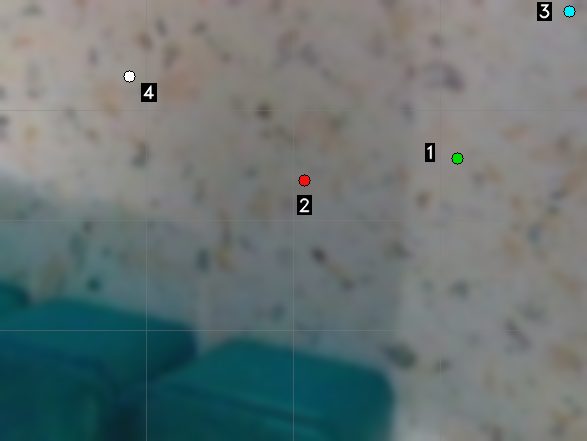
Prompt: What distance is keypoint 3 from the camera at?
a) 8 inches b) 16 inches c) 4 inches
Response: c)

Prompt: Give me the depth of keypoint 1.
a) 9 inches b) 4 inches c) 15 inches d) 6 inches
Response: b)

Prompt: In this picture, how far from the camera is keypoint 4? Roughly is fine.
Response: 4 inches

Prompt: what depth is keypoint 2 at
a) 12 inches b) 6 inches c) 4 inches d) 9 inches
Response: c)

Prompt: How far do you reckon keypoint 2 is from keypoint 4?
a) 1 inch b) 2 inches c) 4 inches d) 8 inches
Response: a)

